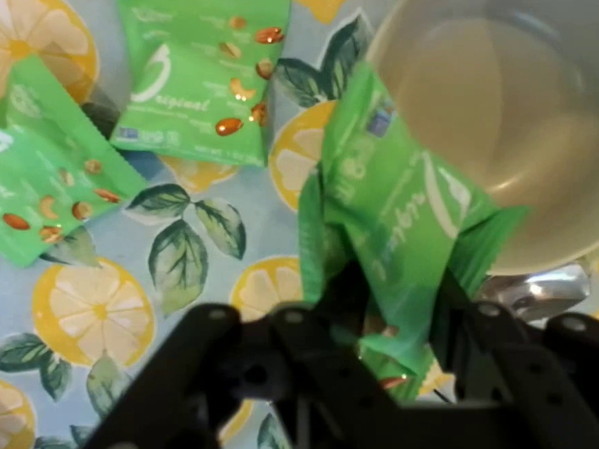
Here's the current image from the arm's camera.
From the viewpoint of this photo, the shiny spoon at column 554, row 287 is 274 millimeters away.
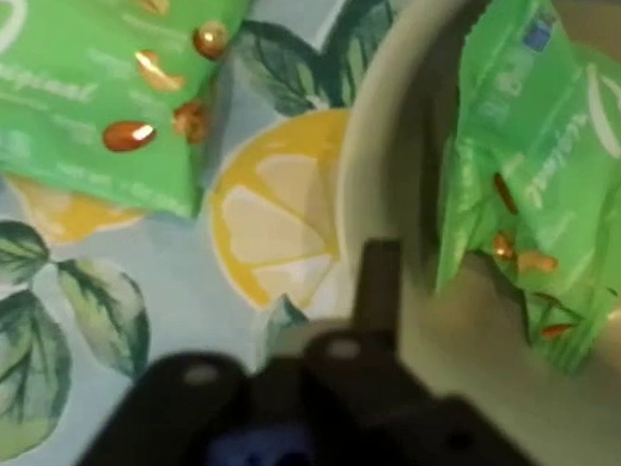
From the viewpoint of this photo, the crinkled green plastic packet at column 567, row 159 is 227 millimeters away.
